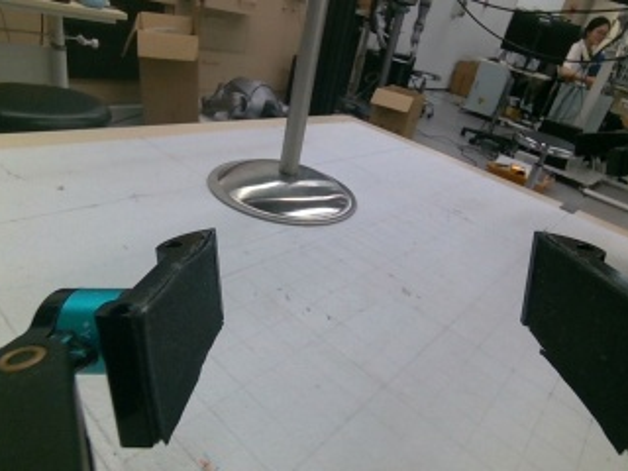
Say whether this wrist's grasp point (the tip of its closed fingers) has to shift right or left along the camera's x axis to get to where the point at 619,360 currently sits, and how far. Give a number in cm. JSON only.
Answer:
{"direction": "right", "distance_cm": 4.0}

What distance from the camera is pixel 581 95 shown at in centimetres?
297.6

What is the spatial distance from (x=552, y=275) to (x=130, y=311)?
8.7 centimetres

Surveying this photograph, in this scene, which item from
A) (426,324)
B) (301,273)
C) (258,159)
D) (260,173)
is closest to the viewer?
(426,324)

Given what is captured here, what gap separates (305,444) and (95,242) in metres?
0.20

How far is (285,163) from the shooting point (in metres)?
0.41

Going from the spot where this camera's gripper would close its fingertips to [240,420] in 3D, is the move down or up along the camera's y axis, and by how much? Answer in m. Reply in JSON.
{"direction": "down", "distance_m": 0.077}

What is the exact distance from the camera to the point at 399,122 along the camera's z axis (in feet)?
9.29

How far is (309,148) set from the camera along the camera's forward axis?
0.57 meters

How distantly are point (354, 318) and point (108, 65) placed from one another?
2.49 meters

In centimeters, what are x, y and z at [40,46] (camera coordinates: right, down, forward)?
(-107.7, -74.7, 171.3)

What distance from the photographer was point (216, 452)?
7.09 inches

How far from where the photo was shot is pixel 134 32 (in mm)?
2211

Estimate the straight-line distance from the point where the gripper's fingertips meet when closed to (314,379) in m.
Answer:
0.13

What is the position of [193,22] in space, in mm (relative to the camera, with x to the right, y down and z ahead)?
(-684, -1212, 2442)

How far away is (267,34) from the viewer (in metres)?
2.99

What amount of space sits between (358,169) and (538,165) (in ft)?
7.15

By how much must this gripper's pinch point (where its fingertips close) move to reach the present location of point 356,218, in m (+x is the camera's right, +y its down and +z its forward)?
(0.026, -0.023, 0.296)

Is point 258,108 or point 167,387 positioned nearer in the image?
point 167,387

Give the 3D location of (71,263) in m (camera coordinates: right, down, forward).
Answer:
(-0.150, 0.018, 0.269)

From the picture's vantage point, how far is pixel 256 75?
3079mm

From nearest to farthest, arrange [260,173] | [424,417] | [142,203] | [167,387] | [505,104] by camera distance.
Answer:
[167,387] < [424,417] < [142,203] < [260,173] < [505,104]

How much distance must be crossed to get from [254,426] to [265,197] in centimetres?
23.3

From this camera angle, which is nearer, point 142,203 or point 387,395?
point 387,395

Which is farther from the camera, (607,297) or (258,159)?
(258,159)

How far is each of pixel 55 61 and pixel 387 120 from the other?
1923 mm

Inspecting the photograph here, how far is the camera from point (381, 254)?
1.172ft
